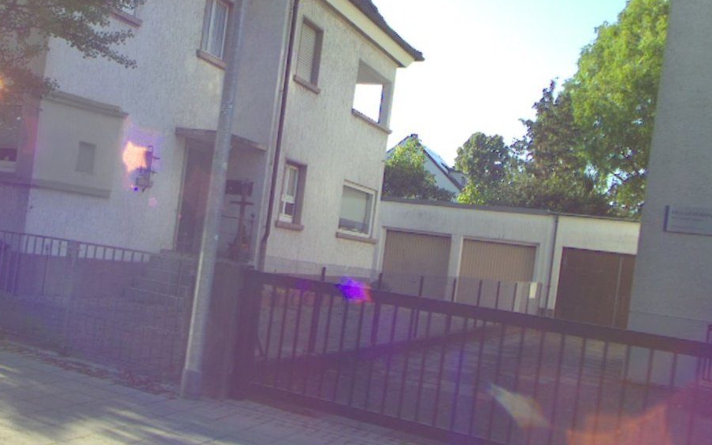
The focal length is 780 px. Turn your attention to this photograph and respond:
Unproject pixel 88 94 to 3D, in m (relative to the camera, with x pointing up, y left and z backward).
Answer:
(2.11, 4.51, -12.65)

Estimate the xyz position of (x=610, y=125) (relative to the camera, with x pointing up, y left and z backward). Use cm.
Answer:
(468, -1246, -4260)

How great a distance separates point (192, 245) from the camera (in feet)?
54.9

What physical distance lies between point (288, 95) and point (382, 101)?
657cm

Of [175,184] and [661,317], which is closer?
[661,317]

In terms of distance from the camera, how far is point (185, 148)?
15554mm

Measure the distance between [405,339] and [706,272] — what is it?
14.2 feet

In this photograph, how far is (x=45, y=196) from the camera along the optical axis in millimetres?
11901

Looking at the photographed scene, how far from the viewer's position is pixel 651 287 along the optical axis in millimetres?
12572

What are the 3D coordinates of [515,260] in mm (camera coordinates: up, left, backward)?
(-1130, -4766, -25346)

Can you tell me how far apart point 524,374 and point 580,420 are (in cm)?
259

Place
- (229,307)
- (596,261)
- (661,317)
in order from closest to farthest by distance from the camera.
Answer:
(229,307), (661,317), (596,261)

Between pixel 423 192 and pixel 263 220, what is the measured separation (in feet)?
53.7

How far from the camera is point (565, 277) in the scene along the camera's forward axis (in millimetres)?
24633

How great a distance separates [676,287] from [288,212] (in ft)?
28.3

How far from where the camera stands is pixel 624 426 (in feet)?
28.8

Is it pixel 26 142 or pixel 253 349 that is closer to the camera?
pixel 253 349

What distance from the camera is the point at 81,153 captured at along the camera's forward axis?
42.1ft

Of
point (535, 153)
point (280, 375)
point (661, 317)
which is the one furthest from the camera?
point (535, 153)

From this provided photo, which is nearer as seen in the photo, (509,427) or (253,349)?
(253,349)

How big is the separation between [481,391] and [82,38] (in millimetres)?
6422

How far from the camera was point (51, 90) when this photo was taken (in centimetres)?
975

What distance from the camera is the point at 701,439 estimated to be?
27.7 feet
